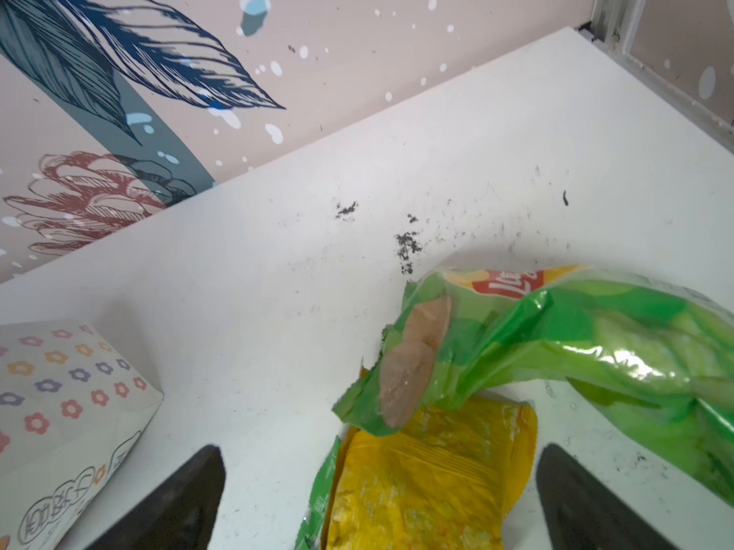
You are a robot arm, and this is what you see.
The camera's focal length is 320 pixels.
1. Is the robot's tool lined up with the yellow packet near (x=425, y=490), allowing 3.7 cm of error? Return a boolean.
false
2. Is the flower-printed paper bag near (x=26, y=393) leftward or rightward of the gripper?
left
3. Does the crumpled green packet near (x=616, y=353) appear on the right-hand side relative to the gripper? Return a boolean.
true
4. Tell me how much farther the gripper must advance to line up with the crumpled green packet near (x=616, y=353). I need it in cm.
roughly 2.6 cm
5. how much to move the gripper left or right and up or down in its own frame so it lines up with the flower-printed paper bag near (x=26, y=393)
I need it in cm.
24.8 cm left, 7.7 cm down
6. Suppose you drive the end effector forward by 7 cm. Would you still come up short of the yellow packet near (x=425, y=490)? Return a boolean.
false
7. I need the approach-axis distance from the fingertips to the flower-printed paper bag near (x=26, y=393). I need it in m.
roughly 0.100 m
